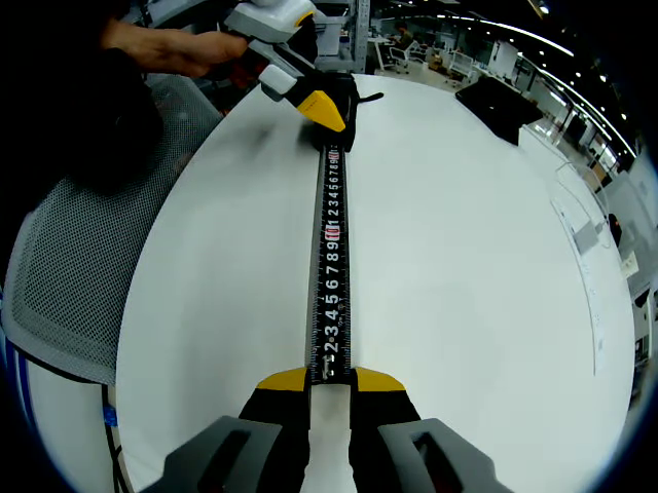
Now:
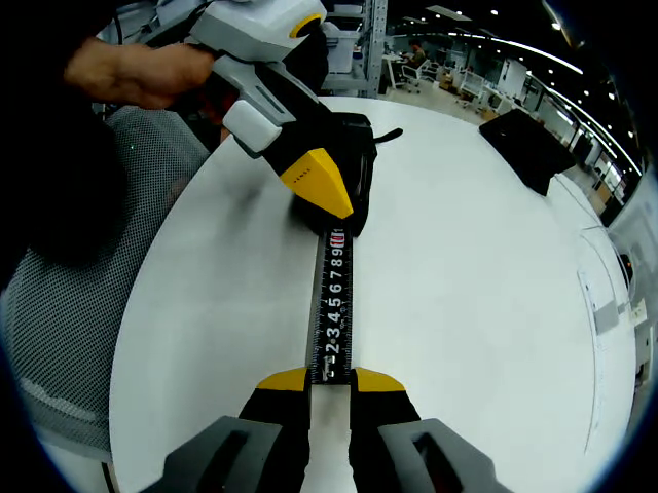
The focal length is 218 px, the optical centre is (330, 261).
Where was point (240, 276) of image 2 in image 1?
[261, 179]
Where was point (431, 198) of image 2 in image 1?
[406, 134]
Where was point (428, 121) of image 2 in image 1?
[407, 89]
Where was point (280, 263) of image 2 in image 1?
[292, 169]
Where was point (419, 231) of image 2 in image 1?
[396, 151]
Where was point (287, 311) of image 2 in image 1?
[299, 194]
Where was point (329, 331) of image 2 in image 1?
[332, 187]
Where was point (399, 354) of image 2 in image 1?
[387, 219]
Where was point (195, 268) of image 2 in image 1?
[223, 180]
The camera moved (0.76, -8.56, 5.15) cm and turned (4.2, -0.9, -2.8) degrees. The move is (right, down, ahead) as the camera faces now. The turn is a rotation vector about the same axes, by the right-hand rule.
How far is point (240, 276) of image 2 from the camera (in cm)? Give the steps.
Same point in image 1: (261, 179)
Lens distortion: too large to triangulate
Depth by eye ≈ 16.3 cm
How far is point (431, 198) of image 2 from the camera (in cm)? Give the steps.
Same point in image 1: (406, 134)
Lens distortion: too large to triangulate
Depth by eye ≈ 21.7 cm
